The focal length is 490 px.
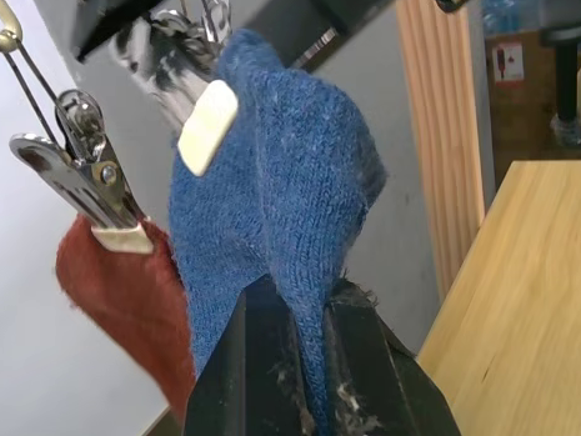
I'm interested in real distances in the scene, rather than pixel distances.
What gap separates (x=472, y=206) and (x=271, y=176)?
0.387 m

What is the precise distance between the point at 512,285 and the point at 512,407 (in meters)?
0.105

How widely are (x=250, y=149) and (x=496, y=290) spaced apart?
0.302 m

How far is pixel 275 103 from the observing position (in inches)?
3.59

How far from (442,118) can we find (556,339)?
18.6 centimetres

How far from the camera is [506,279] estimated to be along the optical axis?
0.364m

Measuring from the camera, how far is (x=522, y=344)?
31.2 centimetres

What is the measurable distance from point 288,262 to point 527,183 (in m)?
0.444

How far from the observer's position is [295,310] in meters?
0.077

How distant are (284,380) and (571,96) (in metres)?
1.172

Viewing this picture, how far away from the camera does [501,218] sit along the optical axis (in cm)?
42.9

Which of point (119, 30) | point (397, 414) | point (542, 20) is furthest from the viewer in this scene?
point (542, 20)

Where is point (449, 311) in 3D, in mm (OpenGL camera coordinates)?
(110, -65, -351)

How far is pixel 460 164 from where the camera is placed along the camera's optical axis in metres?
0.424

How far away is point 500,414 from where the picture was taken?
27.5 centimetres

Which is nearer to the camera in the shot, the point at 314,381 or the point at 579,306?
the point at 314,381

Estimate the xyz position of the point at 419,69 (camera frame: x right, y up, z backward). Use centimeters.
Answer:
(9.7, 11.4, -39.0)

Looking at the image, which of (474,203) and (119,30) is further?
(474,203)

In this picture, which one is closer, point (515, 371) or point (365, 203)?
point (365, 203)

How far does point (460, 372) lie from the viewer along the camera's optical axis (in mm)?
305

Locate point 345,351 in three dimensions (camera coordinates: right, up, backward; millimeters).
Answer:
(7, -18, -68)

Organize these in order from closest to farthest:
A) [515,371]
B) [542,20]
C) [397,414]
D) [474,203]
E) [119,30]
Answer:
[397,414]
[119,30]
[515,371]
[474,203]
[542,20]

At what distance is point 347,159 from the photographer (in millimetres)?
87
